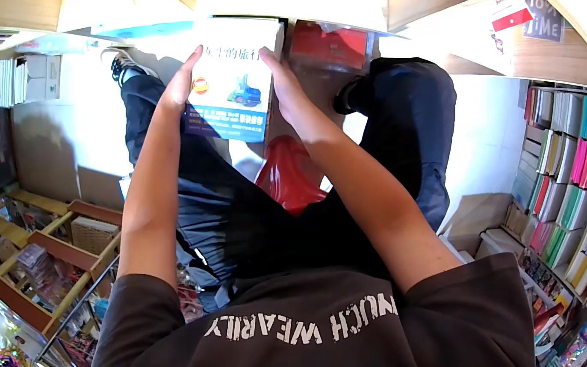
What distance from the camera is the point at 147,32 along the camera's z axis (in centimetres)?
58.3

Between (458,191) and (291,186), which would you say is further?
(458,191)

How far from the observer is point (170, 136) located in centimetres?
41.8

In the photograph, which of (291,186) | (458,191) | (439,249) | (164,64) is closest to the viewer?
(439,249)

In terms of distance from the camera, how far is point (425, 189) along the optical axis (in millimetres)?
414

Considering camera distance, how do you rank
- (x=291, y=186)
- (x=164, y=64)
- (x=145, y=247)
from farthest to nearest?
(x=164, y=64), (x=291, y=186), (x=145, y=247)

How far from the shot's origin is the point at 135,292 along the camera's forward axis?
246mm

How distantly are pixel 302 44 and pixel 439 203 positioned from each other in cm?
54.3

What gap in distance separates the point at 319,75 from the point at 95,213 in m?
1.114

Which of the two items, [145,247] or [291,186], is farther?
[291,186]

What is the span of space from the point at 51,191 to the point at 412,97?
171.5 cm

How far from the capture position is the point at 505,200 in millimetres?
1110

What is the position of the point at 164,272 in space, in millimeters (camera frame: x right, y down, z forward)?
(-164, 120, 301)

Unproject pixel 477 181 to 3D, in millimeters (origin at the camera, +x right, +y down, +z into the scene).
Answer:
(940, 15, 1104)

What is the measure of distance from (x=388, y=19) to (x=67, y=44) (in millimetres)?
1041

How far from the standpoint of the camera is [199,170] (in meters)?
0.548

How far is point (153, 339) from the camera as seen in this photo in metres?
0.213

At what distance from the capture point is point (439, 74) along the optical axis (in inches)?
15.97

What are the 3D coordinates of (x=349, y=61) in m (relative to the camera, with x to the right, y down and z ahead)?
(0.163, -0.334, 0.668)

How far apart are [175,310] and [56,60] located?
120.2 cm

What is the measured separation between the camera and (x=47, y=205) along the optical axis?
2.884ft

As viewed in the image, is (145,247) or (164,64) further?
(164,64)

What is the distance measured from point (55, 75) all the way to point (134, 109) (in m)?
0.654
